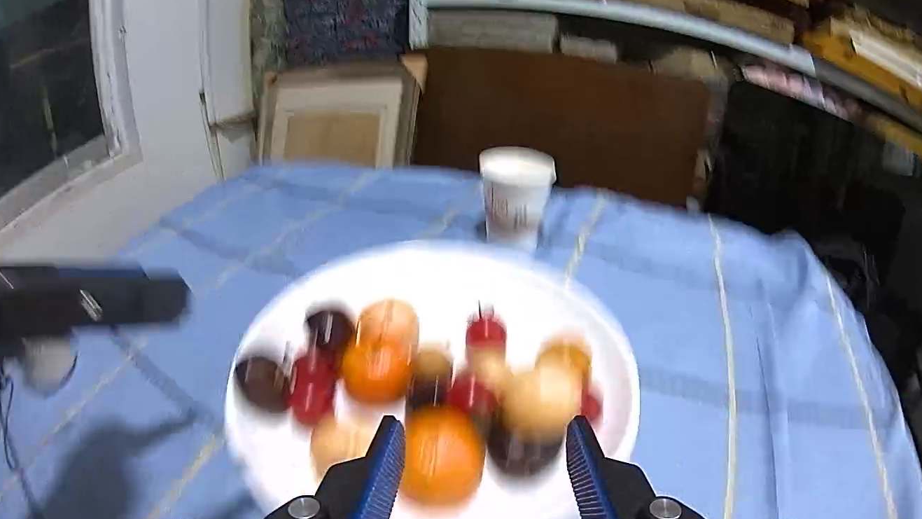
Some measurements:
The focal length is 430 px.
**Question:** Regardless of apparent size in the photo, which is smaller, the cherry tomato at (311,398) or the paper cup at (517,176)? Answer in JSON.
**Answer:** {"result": "cherry tomato"}

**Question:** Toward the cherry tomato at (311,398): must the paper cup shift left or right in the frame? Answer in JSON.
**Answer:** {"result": "left"}

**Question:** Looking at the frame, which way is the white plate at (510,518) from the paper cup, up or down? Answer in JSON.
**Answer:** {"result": "down"}

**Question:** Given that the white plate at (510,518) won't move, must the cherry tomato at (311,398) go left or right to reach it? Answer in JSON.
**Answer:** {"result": "right"}

